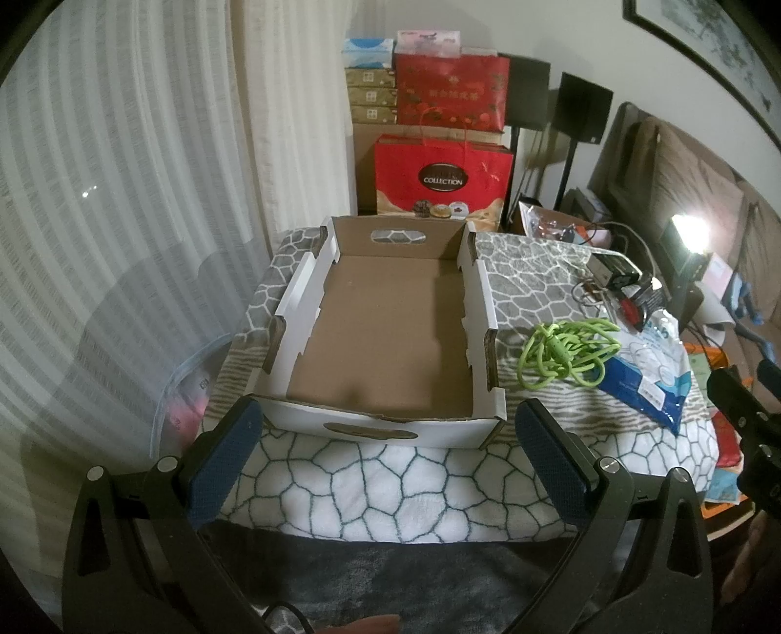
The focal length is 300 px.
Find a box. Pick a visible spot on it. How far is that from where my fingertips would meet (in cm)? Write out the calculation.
Where the fingertips would meet: at (387, 393), depth ≈ 13.1 cm
Box: at (383, 328), depth ≈ 32.0 cm
Ahead = object depth - fingertip depth = 32.0 - 13.1 = 18.9 cm
Right of the fingertips ≈ -0.4 cm
Down from the fingertips ≈ -2.0 cm
Distance = sqrt(ahead^2 + right^2 + down^2) = sqrt(18.9^2 + (-0.4)^2 + (-2.0)^2) = 19.0 cm
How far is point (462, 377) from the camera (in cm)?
27.8
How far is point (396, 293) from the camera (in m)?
0.356
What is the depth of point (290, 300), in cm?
26.9
